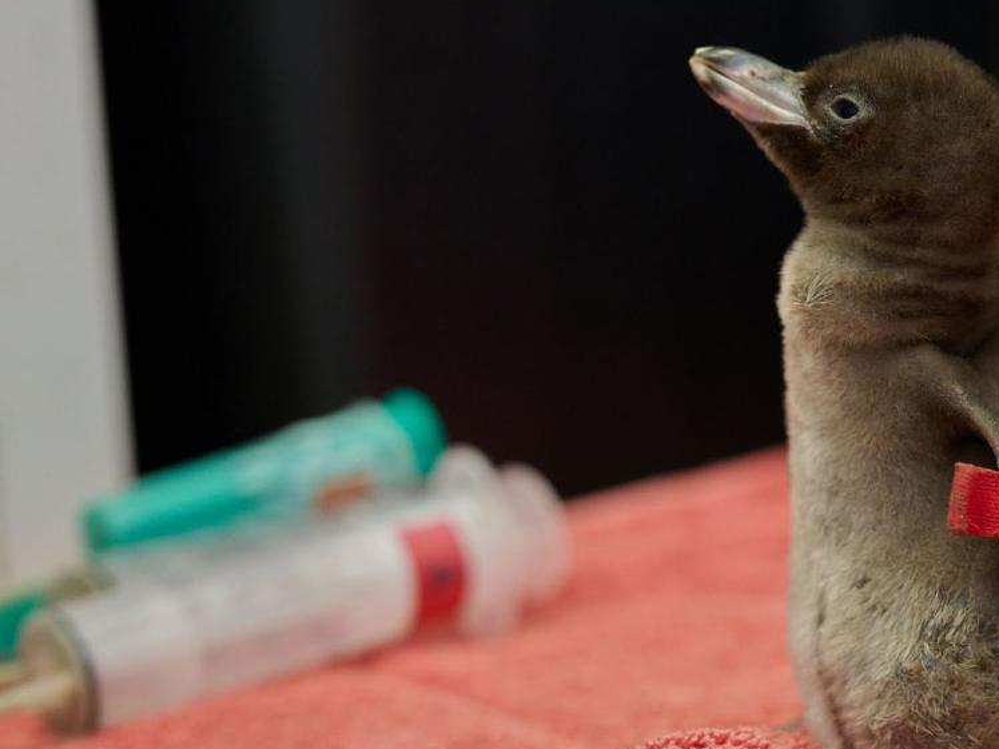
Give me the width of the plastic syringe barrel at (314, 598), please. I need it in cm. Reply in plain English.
The plastic syringe barrel at (314, 598) is approximately 2.9 cm in width.

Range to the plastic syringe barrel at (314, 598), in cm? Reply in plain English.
From the lens, the plastic syringe barrel at (314, 598) is about 54.8 cm away.

